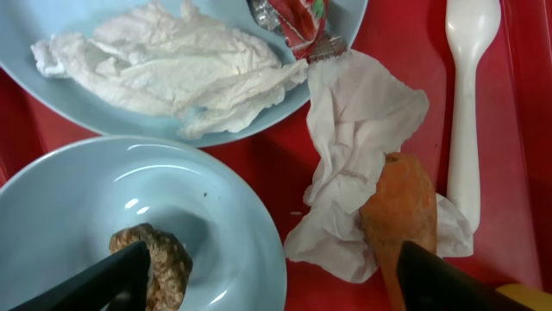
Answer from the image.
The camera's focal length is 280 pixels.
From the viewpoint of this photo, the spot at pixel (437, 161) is 170 mm away.
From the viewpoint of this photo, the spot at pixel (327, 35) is 126 mm away.
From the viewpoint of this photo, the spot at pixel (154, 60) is 118 mm away.
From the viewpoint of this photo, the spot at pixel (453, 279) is 67 mm away.
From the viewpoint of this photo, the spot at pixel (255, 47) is 128 mm away.
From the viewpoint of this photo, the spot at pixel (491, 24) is 158 mm away.
